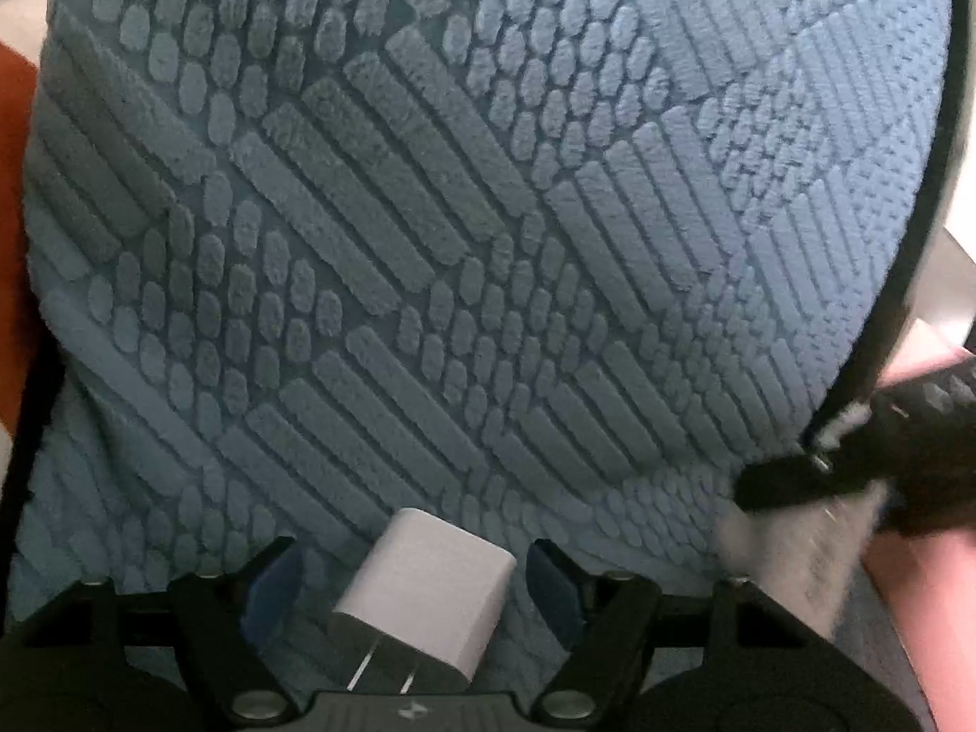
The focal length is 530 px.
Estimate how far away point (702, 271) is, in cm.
17.0
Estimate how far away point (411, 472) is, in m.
0.177
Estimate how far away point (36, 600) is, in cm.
10.5
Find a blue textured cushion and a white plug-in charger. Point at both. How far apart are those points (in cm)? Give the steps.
Blue textured cushion: pixel (515, 263), depth ≈ 15.6 cm
White plug-in charger: pixel (422, 604), depth ≈ 13.8 cm
Offset in the image plane ≈ 10.3 cm
Depth offset = 15.6 − 13.8 = 1.8 cm
Distance = √(offset in the image plane² + depth offset²) = √(10.3² + 1.8²) = 10.5 cm
